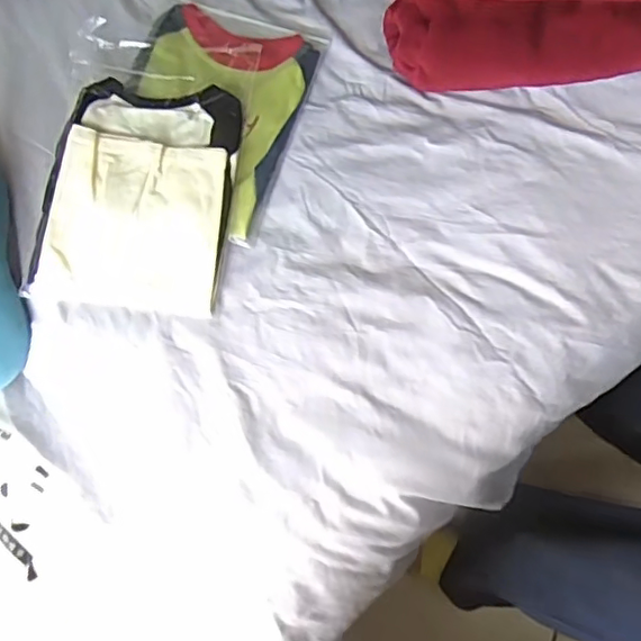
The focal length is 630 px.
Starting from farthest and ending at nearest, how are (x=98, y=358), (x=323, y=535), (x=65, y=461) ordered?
(x=65, y=461) > (x=98, y=358) > (x=323, y=535)

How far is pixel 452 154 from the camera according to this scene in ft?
2.479

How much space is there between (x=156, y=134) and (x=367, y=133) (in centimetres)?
24.6

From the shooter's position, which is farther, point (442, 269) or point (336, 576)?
point (442, 269)

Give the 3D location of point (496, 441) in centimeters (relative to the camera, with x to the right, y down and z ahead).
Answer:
(18.8, 12.9, 67.5)

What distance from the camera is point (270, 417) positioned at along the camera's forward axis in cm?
66.5

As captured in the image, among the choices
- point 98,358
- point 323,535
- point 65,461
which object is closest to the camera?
point 323,535

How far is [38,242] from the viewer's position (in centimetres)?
68.7

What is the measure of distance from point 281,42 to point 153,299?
1.183 ft

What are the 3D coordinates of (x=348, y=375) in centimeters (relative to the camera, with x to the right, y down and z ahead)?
(3.0, 5.9, 68.2)

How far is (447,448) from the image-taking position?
66.4 cm

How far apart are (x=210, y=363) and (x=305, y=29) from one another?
0.436 meters

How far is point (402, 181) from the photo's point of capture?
2.451 ft

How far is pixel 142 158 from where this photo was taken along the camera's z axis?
2.326 feet

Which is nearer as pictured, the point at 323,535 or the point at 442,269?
the point at 323,535

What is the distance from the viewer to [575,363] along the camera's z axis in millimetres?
703

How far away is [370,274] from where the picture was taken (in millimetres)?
721

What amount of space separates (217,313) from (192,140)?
0.204 metres

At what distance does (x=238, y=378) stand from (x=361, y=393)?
132mm

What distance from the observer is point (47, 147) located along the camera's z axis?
740mm

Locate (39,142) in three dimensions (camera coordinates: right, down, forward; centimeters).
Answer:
(-32.6, -20.7, 74.2)

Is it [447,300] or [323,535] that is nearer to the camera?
[323,535]

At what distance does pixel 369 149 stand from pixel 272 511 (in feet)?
1.399
